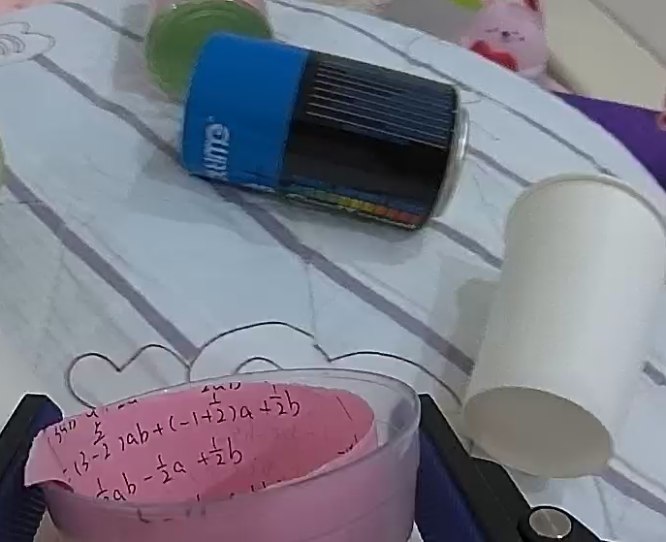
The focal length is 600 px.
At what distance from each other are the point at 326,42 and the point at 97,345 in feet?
0.859

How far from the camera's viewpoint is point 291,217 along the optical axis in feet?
0.830

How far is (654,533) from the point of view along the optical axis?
0.180m

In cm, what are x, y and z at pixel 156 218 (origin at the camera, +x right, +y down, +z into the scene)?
(-7.2, -2.1, 23.6)

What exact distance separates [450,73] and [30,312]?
0.972ft

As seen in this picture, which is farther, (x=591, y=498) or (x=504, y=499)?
(x=591, y=498)

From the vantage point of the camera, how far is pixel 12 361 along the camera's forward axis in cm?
13.1

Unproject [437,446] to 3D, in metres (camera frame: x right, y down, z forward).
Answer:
(0.019, 0.031, 0.102)

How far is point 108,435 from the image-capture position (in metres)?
0.099

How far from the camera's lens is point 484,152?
0.316m

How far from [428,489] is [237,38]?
19.5cm

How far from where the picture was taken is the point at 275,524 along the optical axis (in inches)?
3.01

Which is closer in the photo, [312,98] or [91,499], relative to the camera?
[91,499]

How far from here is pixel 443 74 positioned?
371mm

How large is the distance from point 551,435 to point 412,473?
92 mm

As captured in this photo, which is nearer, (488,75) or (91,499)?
(91,499)

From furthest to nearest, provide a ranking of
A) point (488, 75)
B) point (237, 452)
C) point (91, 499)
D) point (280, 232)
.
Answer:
point (488, 75) > point (280, 232) > point (237, 452) > point (91, 499)

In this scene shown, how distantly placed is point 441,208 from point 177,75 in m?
0.144

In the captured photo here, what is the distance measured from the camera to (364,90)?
22.5cm

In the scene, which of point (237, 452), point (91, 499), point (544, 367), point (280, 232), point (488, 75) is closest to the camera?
point (91, 499)

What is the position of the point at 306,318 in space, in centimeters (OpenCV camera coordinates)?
(-0.9, 1.7, 21.8)

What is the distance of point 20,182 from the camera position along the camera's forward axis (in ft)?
0.770

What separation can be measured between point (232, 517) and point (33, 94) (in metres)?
0.278
